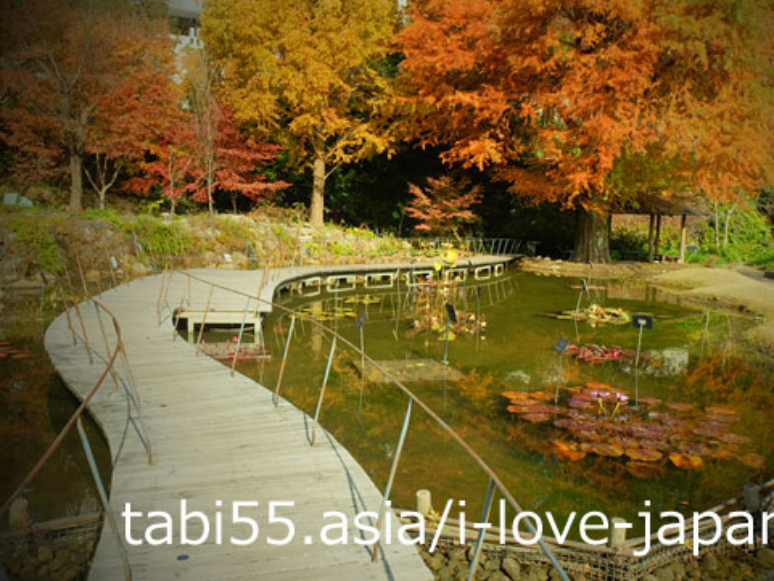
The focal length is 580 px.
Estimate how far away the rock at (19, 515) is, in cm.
337.5
